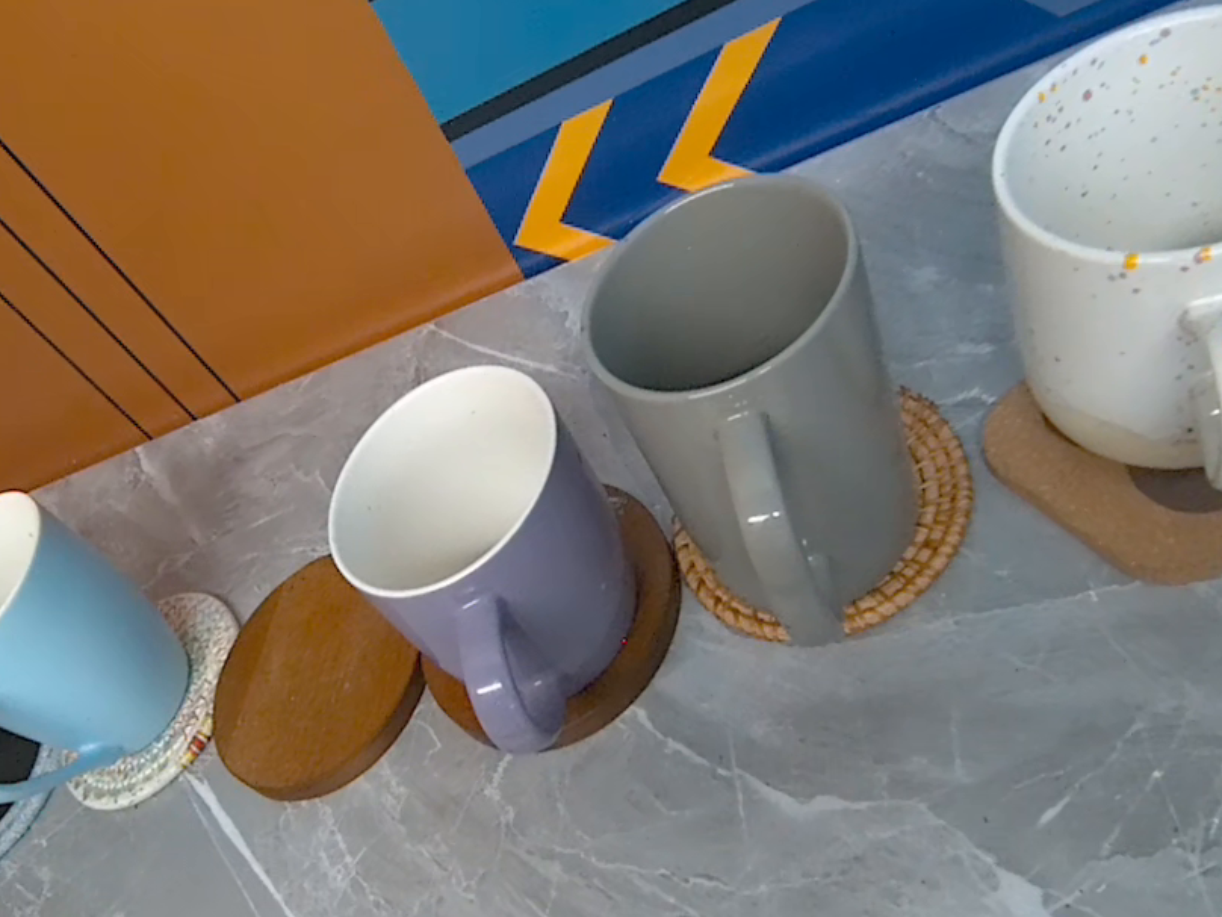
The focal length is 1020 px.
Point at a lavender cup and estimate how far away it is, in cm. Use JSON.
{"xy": [483, 571], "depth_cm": 30.6}
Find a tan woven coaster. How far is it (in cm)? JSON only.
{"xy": [1148, 521], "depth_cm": 31.3}
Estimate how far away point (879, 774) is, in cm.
31.7
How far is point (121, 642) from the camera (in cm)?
44.0
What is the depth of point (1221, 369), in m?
0.23
